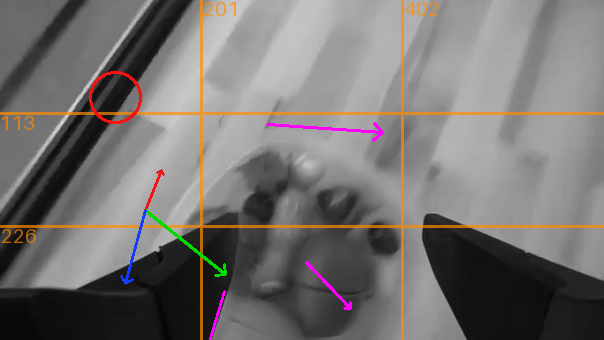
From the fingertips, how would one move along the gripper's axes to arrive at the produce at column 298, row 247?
1.5 centimetres to the left, 6.3 centimetres down and 8.2 centimetres forward.
